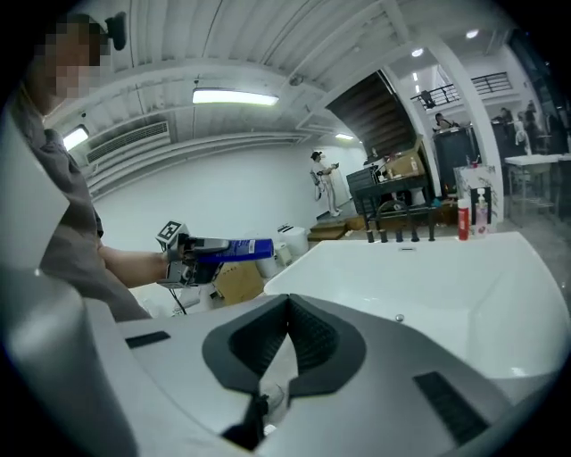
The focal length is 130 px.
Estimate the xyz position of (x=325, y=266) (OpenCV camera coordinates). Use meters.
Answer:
(0.328, 0.333, 1.137)

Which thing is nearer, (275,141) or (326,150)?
(275,141)

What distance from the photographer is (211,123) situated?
6.035 ft

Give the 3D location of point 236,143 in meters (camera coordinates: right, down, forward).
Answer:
(-0.962, -1.613, 2.226)

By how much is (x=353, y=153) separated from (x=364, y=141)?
2495 millimetres

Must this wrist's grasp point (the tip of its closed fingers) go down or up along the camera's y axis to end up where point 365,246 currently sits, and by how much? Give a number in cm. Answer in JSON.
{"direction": "down", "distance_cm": 7.8}

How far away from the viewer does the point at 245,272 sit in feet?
5.610

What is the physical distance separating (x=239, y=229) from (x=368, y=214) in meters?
2.460

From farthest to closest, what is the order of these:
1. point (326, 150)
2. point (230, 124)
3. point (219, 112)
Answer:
point (326, 150) → point (230, 124) → point (219, 112)

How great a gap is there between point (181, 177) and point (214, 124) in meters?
1.112

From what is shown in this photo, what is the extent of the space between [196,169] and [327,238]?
284.8 centimetres

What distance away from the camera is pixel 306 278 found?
1035 mm

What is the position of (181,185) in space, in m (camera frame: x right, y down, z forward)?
(-1.851, -0.754, 1.947)

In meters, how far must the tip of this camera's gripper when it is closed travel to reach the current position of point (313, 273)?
1.042

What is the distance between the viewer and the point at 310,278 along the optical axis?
41.09 inches

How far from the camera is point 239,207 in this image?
252.0 centimetres

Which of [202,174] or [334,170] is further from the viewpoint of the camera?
[334,170]

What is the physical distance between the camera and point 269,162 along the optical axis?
9.581ft

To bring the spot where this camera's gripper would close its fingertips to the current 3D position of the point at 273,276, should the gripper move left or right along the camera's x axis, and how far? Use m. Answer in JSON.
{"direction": "left", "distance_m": 0.228}

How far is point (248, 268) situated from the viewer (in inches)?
68.18

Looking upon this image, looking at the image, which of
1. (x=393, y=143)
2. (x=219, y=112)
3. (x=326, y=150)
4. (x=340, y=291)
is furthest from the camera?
(x=326, y=150)

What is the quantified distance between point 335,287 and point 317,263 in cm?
27.0

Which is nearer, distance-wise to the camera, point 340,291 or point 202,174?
point 340,291

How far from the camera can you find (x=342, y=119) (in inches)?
97.32

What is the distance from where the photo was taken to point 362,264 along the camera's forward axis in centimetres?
90.1

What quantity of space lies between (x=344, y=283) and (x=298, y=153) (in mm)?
3439

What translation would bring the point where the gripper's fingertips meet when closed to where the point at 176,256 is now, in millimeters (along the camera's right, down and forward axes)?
(-231, 7, 131)
